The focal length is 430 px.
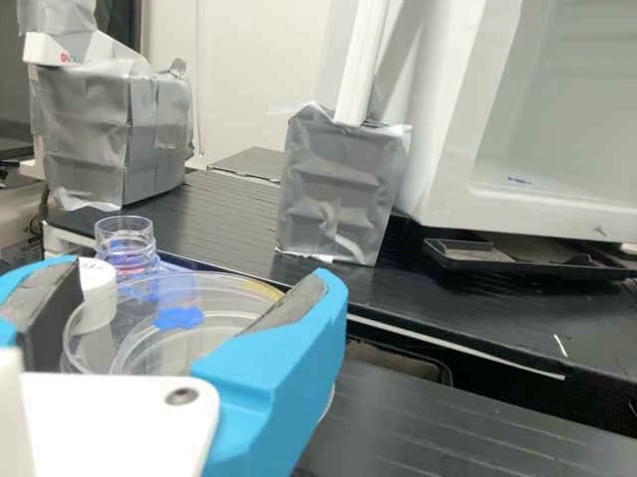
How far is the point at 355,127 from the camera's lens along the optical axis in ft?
1.094

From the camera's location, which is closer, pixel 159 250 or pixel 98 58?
pixel 159 250

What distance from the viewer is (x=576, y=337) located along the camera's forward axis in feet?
1.031

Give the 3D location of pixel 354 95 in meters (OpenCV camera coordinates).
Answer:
(0.025, -0.108, 0.329)

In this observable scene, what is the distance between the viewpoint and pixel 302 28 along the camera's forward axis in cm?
110.5

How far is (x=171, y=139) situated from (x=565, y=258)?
0.411m

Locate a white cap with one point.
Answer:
(98, 288)

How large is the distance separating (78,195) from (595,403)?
45.2 cm

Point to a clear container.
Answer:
(124, 239)

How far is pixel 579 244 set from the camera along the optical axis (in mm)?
451

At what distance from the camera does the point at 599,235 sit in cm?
43.2

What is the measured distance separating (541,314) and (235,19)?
1.084 m

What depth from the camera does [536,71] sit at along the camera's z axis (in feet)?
2.074

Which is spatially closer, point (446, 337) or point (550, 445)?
point (550, 445)

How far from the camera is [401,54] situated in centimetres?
40.8

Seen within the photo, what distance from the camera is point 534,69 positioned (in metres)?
0.633

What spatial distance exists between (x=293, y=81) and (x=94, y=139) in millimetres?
834

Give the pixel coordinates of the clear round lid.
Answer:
(164, 343)

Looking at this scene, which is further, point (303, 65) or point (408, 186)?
point (303, 65)

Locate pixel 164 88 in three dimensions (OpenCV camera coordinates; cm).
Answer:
(-15.3, -14.5, 42.6)
